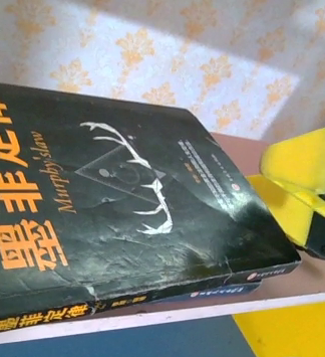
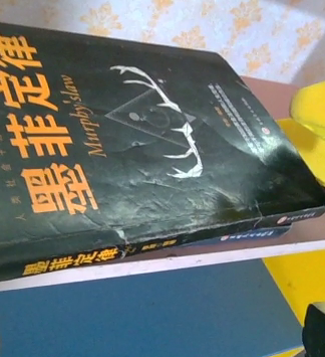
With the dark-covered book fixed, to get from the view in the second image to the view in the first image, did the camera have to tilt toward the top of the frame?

Yes

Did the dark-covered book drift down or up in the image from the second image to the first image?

Down

